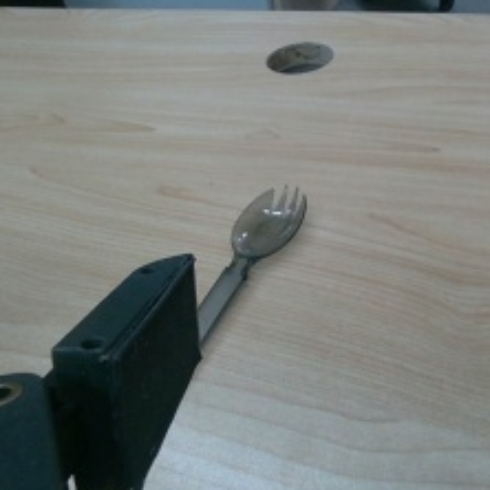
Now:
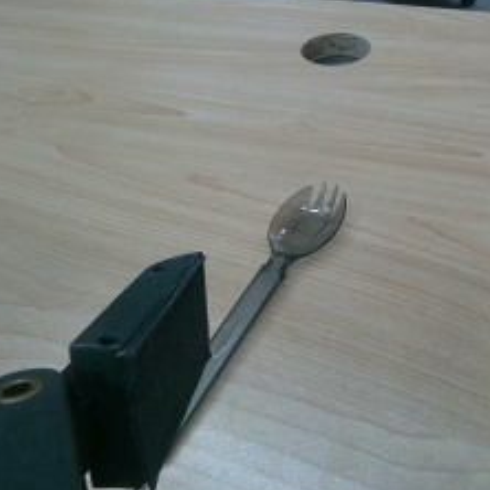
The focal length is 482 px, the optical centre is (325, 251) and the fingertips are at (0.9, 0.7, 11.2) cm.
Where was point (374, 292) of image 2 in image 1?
[334, 287]
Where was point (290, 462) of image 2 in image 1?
[251, 453]
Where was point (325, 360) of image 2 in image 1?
[286, 355]
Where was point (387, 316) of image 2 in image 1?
[346, 309]
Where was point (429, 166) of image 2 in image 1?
[389, 164]
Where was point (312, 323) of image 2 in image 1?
[274, 320]
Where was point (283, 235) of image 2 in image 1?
[245, 238]
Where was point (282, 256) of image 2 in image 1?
[244, 258]
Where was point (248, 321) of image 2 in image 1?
[211, 321]
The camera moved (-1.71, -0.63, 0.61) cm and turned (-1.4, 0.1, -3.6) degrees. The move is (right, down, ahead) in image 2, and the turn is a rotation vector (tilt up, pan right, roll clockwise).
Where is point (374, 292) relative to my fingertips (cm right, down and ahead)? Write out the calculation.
In image 1: (334, 287)
Lens distortion: small
Corrected for the turn = (334, 287) rotated by (1.4, -0.1, 3.6) degrees = (331, 276)
Parallax in x = 331 - 374 = -43 px
Pixels from centre = 331 - 325 = 6 px
Depth = (focal length * move right - pixels from centre * move ahead) / parallax = (482 * (-1.71) - 6 * 0.61) / (-43) = (-824.22 - 3.66) / (-43) = -827.88 / (-43) = 19.3 cm
Right of the camera = (x - centre x) * depth / focal length = (374 - 325) * 19.3 / 482 = 2.0 cm
Down from the camera = (y - centre y) * depth / focal length = (292 - 251) * 19.3 / 482 = 1.6 cm
From the fingertips = (right, down, depth) - fingertips = (2.0, 1.6, 19.3) - (0.9, 0.7, 11.2) = (1.1, 0.9, 8.1) cm
Would the fingertips close on that exact spot? no
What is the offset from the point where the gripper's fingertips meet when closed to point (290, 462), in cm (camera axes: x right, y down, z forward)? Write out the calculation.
In image 1: (251, 453)
Lens distortion: small
Corrected for the turn = (251, 453) rotated by (1.4, -0.1, 3.6) degrees = (239, 434)
Parallax in x = 239 - 290 = -51 px
Pixels from centre = 239 - 325 = -86 px
Depth = (focal length * move right - pixels from centre * move ahead) / parallax = (482 * (-1.71) - (-86) * 0.61) / (-51) = (-824.22 - (-52.46)) / (-51) = -771.76 / (-51) = 15.1 cm
Right of the camera = (x - centre x) * depth / focal length = (290 - 325) * 15.1 / 482 = -1.1 cm
Down from the camera = (y - centre y) * depth / focal length = (462 - 251) * 15.1 / 482 = 6.6 cm
From the fingertips = (right, down, depth) - fingertips = (-1.1, 6.6, 15.1) - (0.9, 0.7, 11.2) = (-2.0, 5.9, 3.9) cm
Would the fingertips close on that exact spot? no
